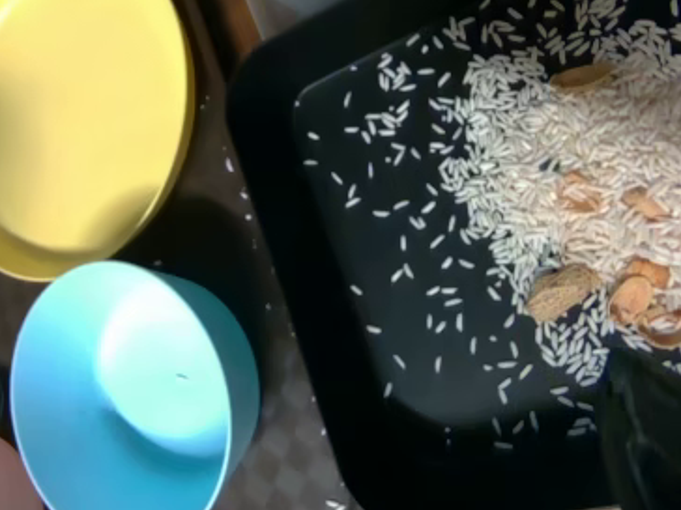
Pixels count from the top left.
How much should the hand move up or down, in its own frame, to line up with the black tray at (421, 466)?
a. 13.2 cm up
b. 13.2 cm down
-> b
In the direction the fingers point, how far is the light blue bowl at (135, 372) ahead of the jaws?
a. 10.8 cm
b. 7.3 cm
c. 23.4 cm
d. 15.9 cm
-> d
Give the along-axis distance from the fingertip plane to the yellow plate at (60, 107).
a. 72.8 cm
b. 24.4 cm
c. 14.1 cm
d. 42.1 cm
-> b
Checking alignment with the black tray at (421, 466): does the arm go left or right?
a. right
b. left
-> a
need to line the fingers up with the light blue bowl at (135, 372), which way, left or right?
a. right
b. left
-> b
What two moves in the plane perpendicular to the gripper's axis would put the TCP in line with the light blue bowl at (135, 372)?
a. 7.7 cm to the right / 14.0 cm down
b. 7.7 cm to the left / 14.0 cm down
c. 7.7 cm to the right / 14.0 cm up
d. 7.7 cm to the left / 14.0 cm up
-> b
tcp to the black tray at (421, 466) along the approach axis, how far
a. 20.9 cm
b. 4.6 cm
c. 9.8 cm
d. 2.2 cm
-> c
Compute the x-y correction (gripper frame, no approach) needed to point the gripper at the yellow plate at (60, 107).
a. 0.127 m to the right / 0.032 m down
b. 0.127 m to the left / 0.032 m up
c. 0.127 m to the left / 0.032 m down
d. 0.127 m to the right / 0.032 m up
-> c
